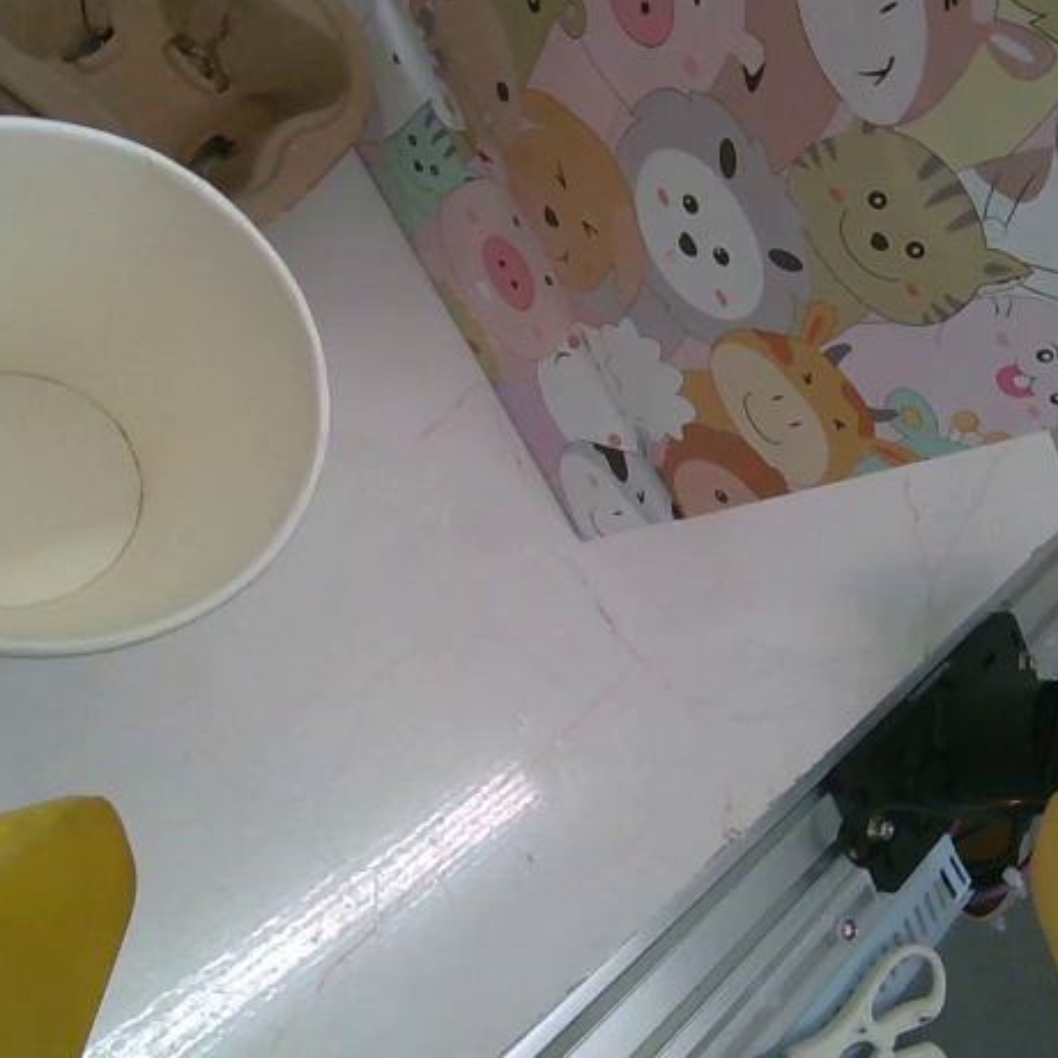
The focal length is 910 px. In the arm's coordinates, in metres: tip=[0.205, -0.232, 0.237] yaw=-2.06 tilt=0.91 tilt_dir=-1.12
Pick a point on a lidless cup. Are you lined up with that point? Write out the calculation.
Lidless cup: at (49, 392)
Where the gripper would land if it went straight down: (130, 773)
Error right in the image ≈ -0.037 m
Error up in the image ≈ 0.099 m
Image right, in the arm's axes = (cos(yaw), sin(yaw)) = (cos(-2.06), sin(-2.06)) = (-0.470, -0.883)
Image up, in the arm's axes = (-sin(yaw), cos(yaw)) = (0.883, -0.470)
Move = error right × image right + error up × image up = -0.037 × (-0.470, -0.883) + 0.099 × (0.883, -0.470) = (0.105, -0.014) m
Target = tip + move = (0.205, -0.232) + (0.105, -0.014) = (0.310, -0.246) m
Distance to move = √(0.105² + (-0.014)²) = 0.106 m
Lined up (within 0.02 m)? 0.106 ≥ 0.02, so no
